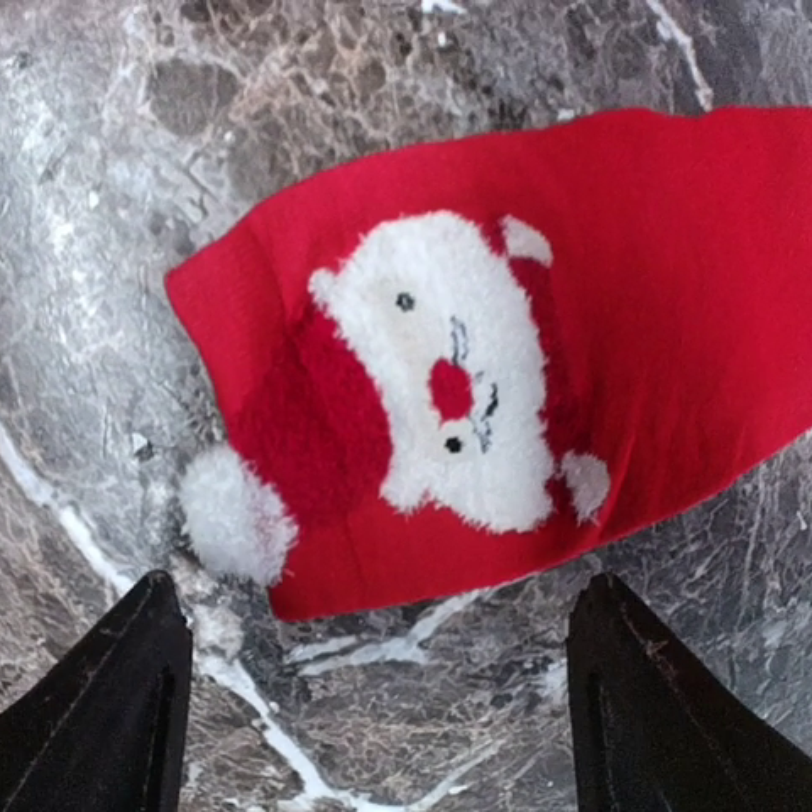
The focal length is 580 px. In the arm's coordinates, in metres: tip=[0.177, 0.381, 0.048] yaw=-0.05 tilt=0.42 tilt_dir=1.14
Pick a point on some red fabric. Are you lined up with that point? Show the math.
Red fabric: pixel (738, 286)
Where the gripper would land: (358, 537)
Gap right in the picture ≈ 0.080 m
Gap up in the picture ≈ 0.049 m
Picture right, in the arm's axes = (cos(yaw), sin(yaw)) = (cos(-0.05), sin(-0.05)) = (0.999, -0.050)
Picture up, in the arm's axes = (-sin(yaw), cos(yaw)) = (0.050, 0.999)
Move = gap right × picture right + gap up × picture up = 0.080 × (0.999, -0.050) + 0.049 × (0.050, 0.999) = (0.082, 0.045) m
Target = tip + move = (0.177, 0.381) + (0.082, 0.045) = (0.259, 0.426) m
Distance to move = √(0.082² + 0.045²) = 0.094 m
Lined up (within 0.02 m)? 0.094 ≥ 0.02, so no
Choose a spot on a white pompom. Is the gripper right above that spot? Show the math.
White pompom: pixel (242, 532)
Where the gripper would land: (358, 537)
Gap right in the picture ≈ -0.021 m
Gap up in the picture ≈ 0.006 m
Picture right, in the arm's axes = (cos(yaw), sin(yaw)) = (cos(-0.05), sin(-0.05)) = (0.999, -0.050)
Picture up, in the arm's axes = (-sin(yaw), cos(yaw)) = (0.050, 0.999)
Move = gap right × picture right + gap up × picture up = -0.021 × (0.999, -0.050) + 0.006 × (0.050, 0.999) = (-0.021, 0.007) m
Target = tip + move = (0.177, 0.381) + (-0.021, 0.007) = (0.156, 0.388) m
Distance to move = √((-0.021)² + 0.007²) = 0.022 m
Lined up (within 0.02 m)? 0.022 ≥ 0.02, so no
